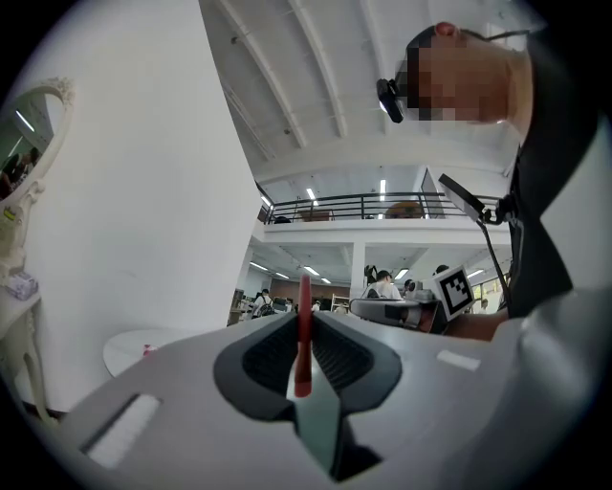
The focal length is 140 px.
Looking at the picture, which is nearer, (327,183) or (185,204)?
(185,204)

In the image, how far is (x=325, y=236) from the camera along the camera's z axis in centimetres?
302.5

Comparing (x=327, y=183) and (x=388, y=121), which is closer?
(x=388, y=121)

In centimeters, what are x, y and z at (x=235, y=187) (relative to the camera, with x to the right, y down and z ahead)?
(-60.8, -50.7, 114.7)

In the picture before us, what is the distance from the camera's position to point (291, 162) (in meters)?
4.85

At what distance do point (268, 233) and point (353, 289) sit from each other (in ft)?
7.89

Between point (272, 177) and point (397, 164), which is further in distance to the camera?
point (272, 177)

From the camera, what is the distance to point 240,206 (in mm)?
1216

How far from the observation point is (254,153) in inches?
207.69

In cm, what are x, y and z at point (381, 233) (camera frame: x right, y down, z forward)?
(148.4, -21.6, 264.1)

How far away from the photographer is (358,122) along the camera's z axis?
376.8 centimetres

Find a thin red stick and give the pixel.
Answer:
[302, 335]

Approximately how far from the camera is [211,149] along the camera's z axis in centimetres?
87.9

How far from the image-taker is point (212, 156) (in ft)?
2.95

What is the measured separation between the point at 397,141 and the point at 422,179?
4.982 ft

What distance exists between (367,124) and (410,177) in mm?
2792

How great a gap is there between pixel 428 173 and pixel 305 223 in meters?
4.03

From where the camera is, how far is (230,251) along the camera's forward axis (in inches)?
44.83
